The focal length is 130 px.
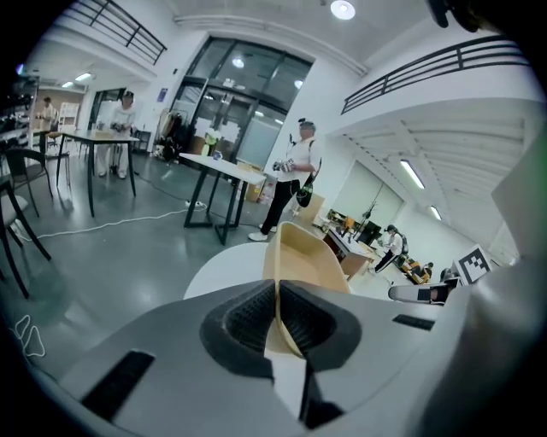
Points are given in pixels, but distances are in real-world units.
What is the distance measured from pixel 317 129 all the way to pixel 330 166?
111.1 cm

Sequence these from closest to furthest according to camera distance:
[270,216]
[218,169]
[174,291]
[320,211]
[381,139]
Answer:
[174,291], [218,169], [270,216], [381,139], [320,211]

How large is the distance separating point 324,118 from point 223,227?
3704 millimetres

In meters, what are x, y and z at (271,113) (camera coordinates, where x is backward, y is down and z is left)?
(-3.006, -2.851, 0.107)

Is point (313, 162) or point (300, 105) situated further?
point (300, 105)

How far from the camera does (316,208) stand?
3.847m

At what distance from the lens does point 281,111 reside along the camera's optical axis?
2950 mm

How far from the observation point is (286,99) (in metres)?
2.813

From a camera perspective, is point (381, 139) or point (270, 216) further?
point (381, 139)

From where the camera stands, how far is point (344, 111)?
2.705 meters

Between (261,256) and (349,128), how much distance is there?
312.6 centimetres

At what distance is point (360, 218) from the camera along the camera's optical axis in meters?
4.218

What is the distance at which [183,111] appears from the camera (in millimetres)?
2518

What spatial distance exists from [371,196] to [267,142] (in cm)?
391.1

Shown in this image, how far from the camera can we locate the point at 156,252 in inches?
31.98

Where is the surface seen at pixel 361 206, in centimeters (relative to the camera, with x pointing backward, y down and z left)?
(-404.6, -35.6, -304.5)

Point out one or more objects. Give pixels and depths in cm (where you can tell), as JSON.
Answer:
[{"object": "black-legged table", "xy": [214, 171]}, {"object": "person", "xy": [296, 184], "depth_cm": 151.7}]

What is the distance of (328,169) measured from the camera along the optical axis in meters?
3.465
